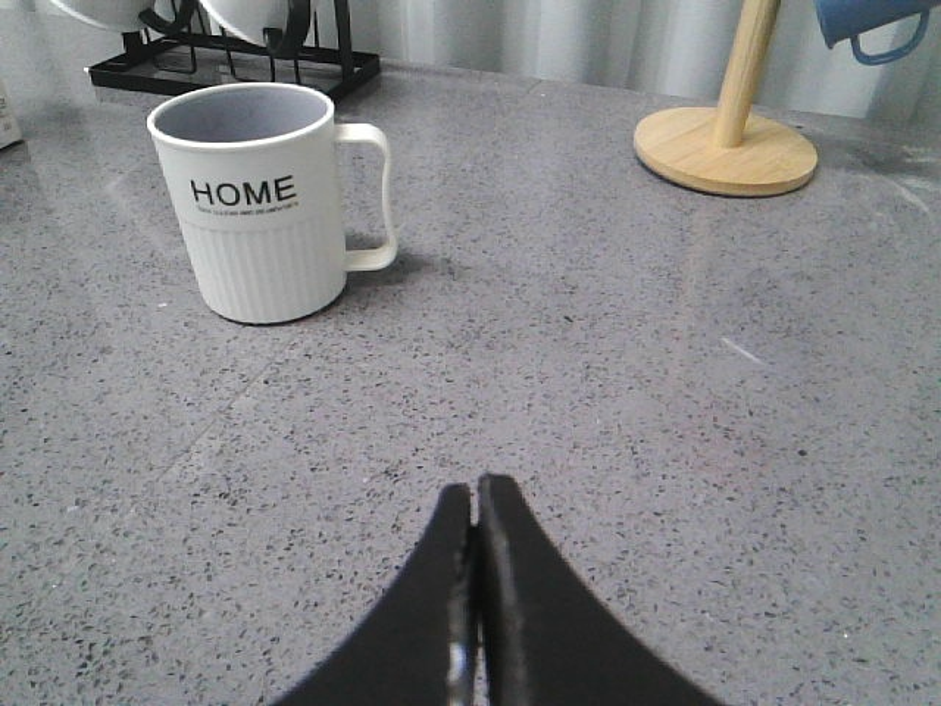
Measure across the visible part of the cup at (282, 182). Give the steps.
Actual size: about 11.3 cm
Opposite edges: (251, 82), (322, 306)
Size in the image = sqrt((322 - 251)^2 + (306 - 82)^2) = 235 px
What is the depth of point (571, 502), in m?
0.272
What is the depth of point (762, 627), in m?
0.231
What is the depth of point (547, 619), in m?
0.075
